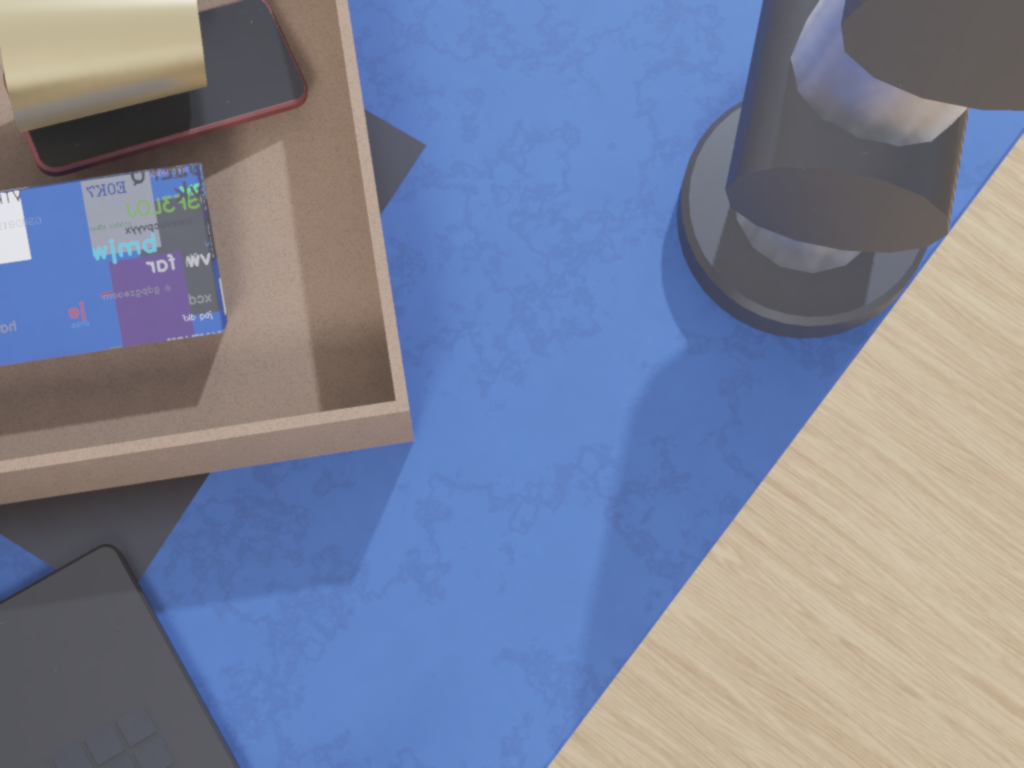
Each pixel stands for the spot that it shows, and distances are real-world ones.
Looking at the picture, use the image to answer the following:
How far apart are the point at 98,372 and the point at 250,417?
8.9 cm

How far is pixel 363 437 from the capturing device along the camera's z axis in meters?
1.09

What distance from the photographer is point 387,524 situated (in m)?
1.11

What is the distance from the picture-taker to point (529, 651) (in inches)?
43.07

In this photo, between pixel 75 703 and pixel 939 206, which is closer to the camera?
pixel 939 206

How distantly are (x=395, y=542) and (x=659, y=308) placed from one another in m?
0.20

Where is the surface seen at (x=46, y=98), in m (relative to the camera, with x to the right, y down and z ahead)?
(-0.242, -0.149, 1.054)

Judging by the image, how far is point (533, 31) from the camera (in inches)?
46.45

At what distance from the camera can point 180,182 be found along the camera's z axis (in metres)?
1.08

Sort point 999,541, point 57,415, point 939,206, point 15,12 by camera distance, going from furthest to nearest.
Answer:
point 999,541, point 57,415, point 15,12, point 939,206

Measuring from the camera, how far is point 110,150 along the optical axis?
1112 millimetres

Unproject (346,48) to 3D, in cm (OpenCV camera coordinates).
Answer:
(-9.0, -18.2, 109.5)

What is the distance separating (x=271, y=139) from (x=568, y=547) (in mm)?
289

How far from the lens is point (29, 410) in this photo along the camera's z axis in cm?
111.9

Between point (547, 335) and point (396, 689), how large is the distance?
0.21m

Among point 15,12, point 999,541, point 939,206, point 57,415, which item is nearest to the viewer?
point 939,206

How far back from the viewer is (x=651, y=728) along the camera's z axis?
1.79 metres

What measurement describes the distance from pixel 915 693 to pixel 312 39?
3.007ft

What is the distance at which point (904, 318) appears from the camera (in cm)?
188.0

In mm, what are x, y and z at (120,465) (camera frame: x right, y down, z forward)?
(-206, 43, 1064)

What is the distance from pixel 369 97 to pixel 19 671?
14.85 inches

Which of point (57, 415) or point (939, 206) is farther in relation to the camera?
point (57, 415)

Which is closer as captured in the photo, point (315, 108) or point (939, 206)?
point (939, 206)
